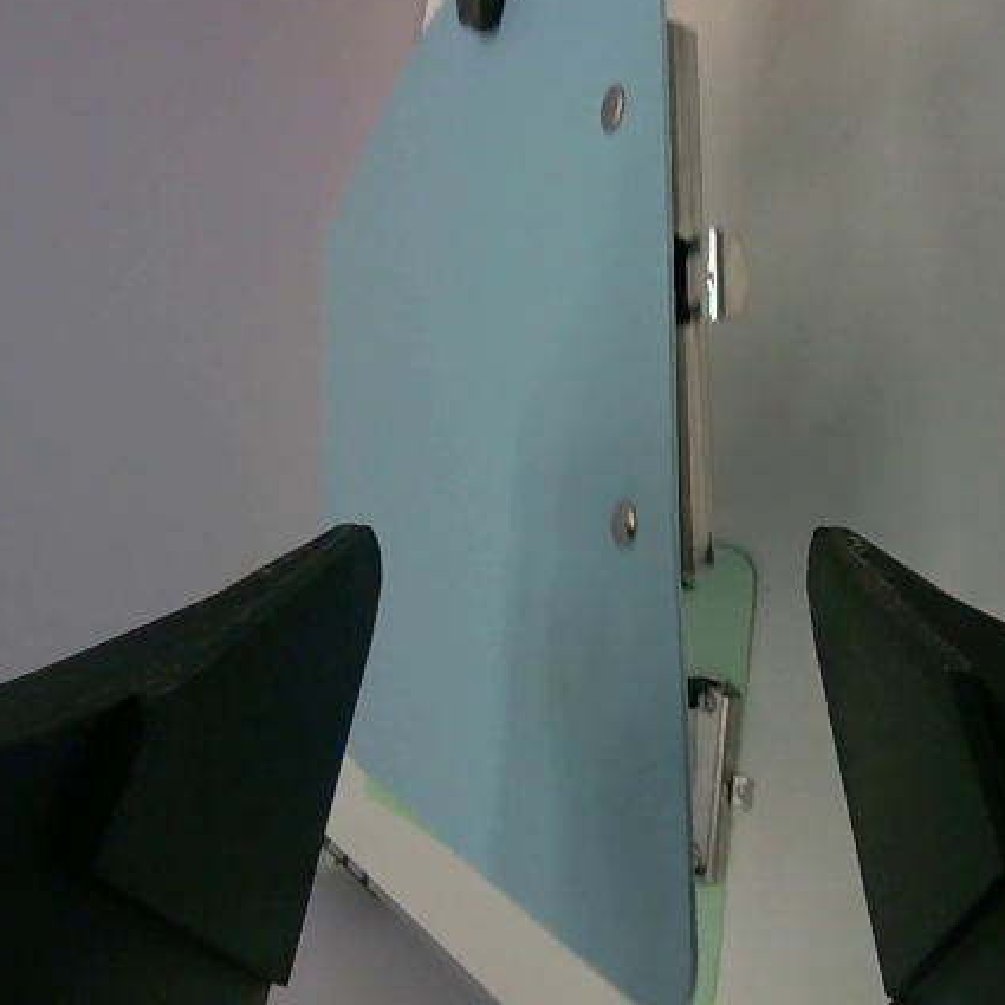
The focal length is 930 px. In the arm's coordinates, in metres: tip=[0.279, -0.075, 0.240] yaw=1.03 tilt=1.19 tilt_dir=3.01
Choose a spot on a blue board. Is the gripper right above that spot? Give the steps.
Blue board: pixel (502, 400)
Spot straight below the gripper: (613, 551)
Offset right in the picture ≈ -0.047 m
Offset up in the picture ≈ 0.034 m
Picture right, in the arm's axes = (cos(yaw), sin(yaw)) = (cos(1.03), sin(1.03)) = (0.515, 0.857)
Picture up, in the arm's axes = (-sin(yaw), cos(yaw)) = (-0.857, 0.515)
Move = offset right * picture right + offset up * picture up = -0.047 * (0.515, 0.857) + 0.034 * (-0.857, 0.515) = (-0.053, -0.023) m
New position = tip + move = (0.279, -0.075) + (-0.053, -0.023) = (0.226, -0.098) m
Length of the move = sqrt((-0.053)^2 + (-0.023)^2) = 0.058 m
Lined up (within 0.02 m)? 0.058 >= 0.02, so no
